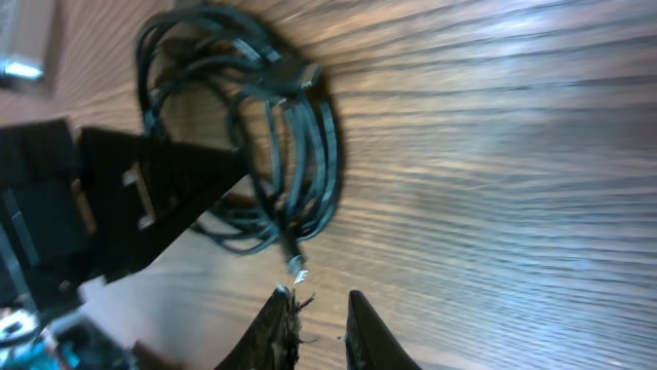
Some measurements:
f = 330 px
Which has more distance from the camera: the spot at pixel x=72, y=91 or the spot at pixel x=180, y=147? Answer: It's the spot at pixel x=72, y=91.
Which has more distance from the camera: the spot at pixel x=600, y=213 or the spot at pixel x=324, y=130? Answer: It's the spot at pixel x=324, y=130.
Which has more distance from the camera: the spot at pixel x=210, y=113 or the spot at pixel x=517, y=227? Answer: It's the spot at pixel x=210, y=113.
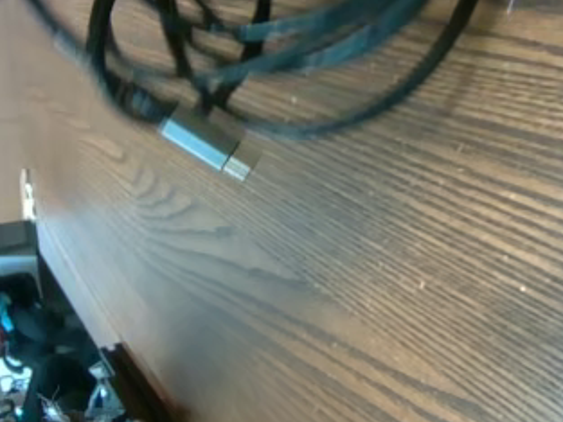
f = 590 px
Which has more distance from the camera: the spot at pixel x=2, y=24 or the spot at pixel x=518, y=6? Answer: It's the spot at pixel x=2, y=24.
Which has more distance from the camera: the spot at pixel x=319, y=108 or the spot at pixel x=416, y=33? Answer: It's the spot at pixel x=319, y=108.
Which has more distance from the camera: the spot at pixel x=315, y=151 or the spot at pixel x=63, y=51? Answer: It's the spot at pixel x=63, y=51.
